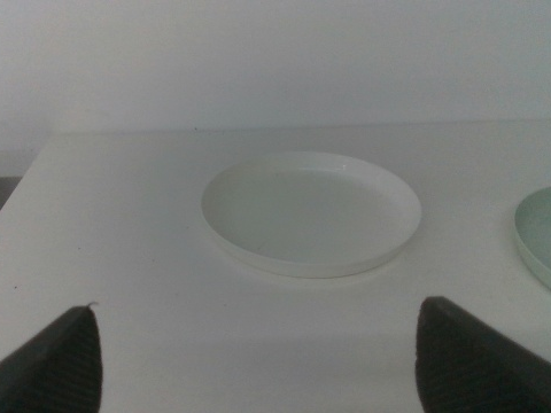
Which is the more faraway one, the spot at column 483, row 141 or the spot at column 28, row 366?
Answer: the spot at column 483, row 141
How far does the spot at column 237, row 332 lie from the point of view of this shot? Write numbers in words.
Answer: three hundred thirty-eight millimetres
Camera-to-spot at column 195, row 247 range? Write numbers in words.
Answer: four hundred seventeen millimetres
